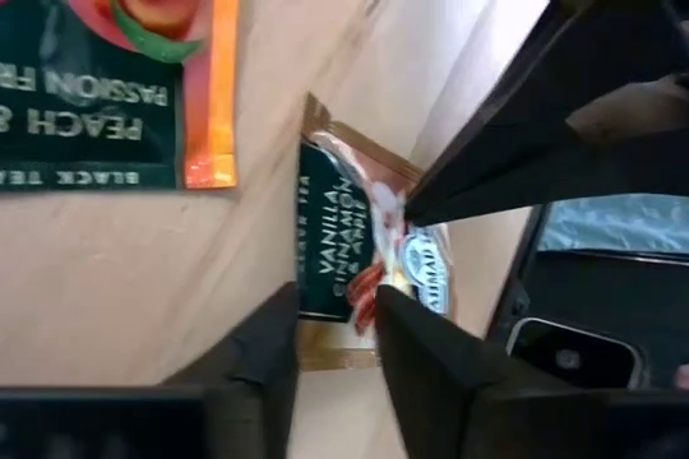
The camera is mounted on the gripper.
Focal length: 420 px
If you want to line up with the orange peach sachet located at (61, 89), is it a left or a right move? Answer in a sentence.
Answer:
In the photo, the orange peach sachet located at (61, 89) is found to the left of the gripper.
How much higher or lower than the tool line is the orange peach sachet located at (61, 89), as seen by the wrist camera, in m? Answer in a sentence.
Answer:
The TCP, moving up or down in the tool frame to center on the orange peach sachet located at (61, 89), needs to go 0.055 m up.
